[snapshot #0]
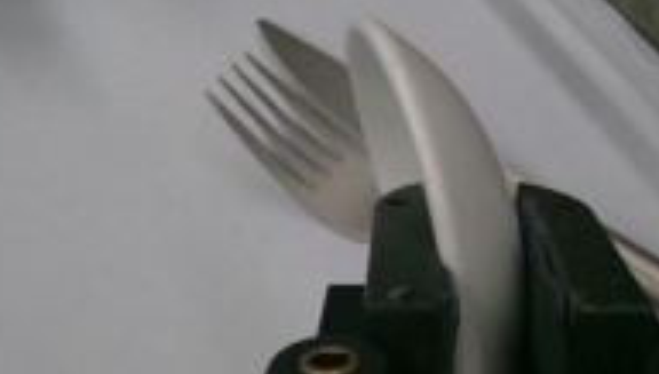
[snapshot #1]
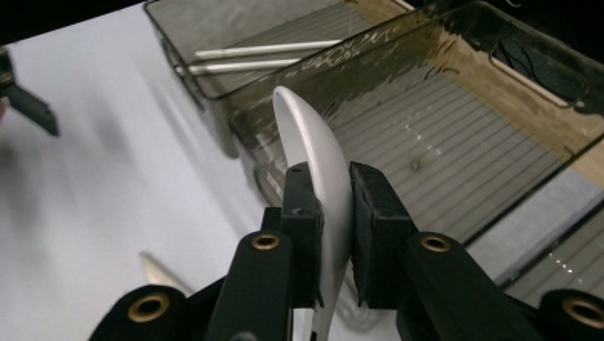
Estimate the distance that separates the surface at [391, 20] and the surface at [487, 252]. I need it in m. 0.200
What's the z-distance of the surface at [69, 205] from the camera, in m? 0.277
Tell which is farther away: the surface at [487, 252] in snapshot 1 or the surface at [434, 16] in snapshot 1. surface at [434, 16] in snapshot 1
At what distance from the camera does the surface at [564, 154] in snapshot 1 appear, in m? 0.293
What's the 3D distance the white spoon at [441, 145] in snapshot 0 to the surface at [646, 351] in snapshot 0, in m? 0.038
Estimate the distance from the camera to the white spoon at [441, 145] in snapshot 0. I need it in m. 0.096
